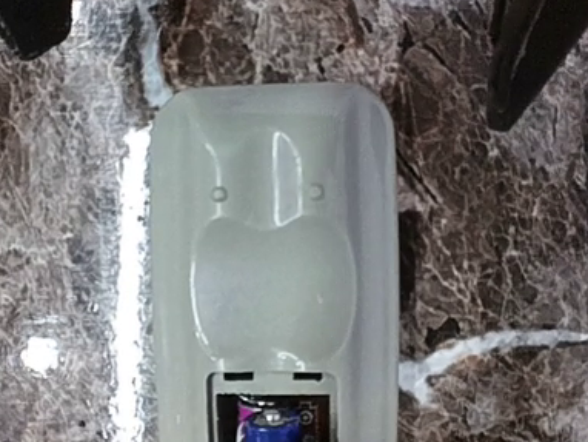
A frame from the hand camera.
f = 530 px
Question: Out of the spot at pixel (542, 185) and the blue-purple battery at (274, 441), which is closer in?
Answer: Should be the blue-purple battery at (274, 441).

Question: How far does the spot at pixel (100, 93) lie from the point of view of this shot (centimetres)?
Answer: Around 11.9 cm.

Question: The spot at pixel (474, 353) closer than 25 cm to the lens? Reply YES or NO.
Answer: YES

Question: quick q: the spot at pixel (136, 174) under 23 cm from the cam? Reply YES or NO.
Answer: YES

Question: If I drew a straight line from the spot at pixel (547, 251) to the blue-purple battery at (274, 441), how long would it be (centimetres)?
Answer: Approximately 7.5 cm.

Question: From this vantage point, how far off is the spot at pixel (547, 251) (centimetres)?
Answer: Around 11.4 cm.

